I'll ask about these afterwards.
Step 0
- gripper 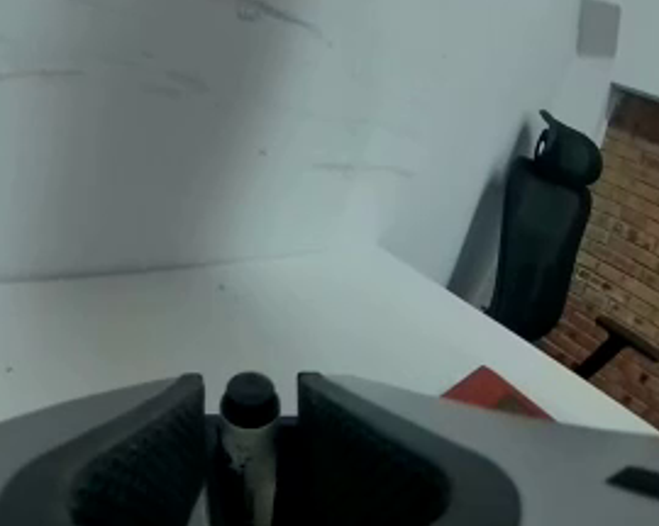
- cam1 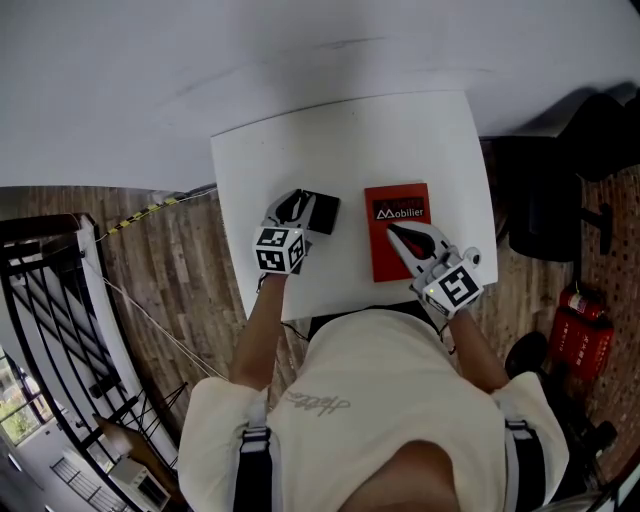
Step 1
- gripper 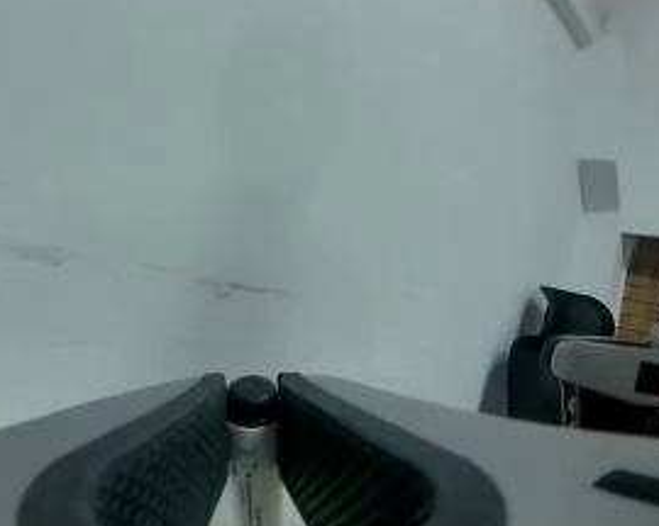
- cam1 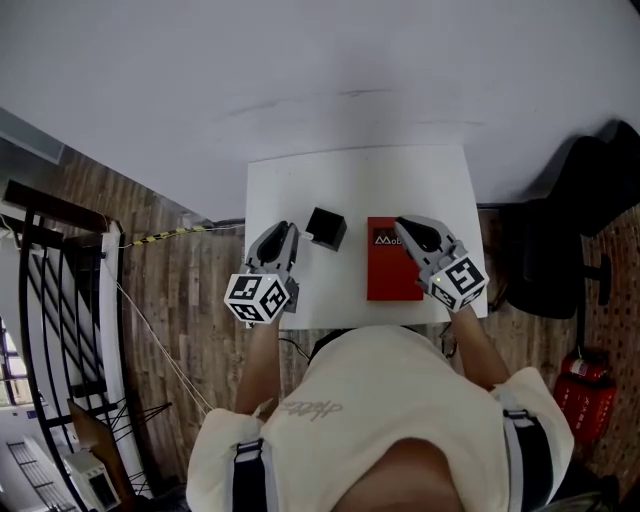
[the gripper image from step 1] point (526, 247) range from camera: 74.4 cm
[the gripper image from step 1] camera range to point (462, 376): 67.2 cm
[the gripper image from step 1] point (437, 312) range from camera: 57.8 cm
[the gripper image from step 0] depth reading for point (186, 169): 23.8 cm
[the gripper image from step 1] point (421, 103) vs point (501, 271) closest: Point (421, 103)
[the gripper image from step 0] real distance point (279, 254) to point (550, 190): 64.2 cm
